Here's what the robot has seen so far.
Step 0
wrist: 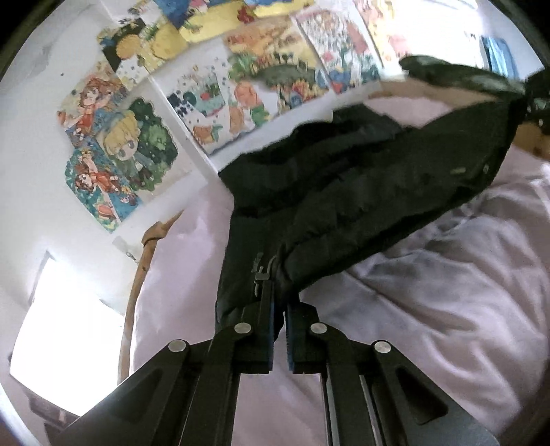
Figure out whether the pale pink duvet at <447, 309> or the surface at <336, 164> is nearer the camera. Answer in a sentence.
The pale pink duvet at <447, 309> is closer.

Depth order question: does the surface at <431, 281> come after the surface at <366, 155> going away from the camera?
No.

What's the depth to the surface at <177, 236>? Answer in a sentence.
The surface at <177, 236> sits about 47.3 centimeters away.

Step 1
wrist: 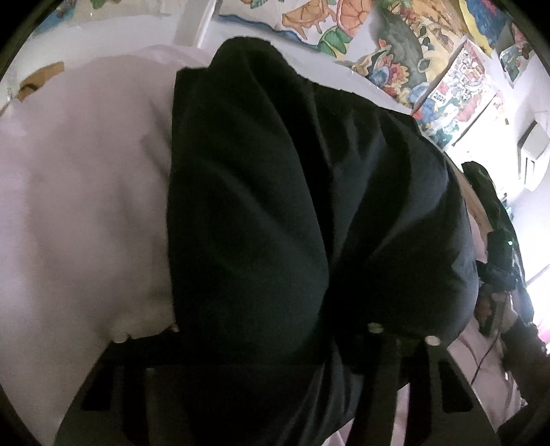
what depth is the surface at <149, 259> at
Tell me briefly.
Around 9.9 centimeters.

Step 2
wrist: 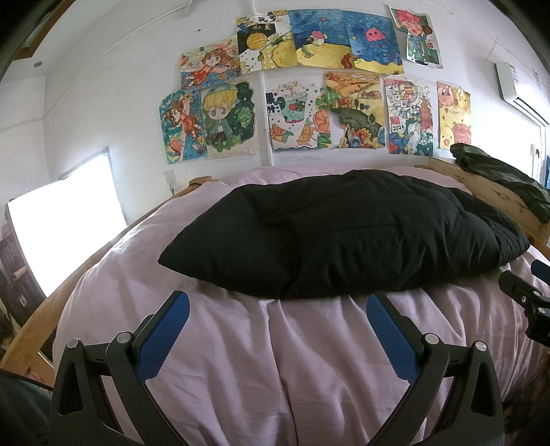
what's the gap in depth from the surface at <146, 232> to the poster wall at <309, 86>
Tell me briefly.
Just about 36.4 centimeters.

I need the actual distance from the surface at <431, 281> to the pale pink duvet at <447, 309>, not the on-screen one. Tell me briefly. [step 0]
4.5 centimeters

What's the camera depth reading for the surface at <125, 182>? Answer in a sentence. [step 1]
That's 10.0 centimeters.

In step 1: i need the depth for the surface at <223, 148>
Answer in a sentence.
It's about 8.5 centimeters away.

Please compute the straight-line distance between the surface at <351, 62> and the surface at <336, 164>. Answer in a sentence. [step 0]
I get 56.6 centimeters.

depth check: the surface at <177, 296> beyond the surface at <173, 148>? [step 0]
No.

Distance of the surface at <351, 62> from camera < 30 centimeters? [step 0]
No.

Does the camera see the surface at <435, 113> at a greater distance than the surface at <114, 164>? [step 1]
Yes.

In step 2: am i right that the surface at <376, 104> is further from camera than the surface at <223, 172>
No.

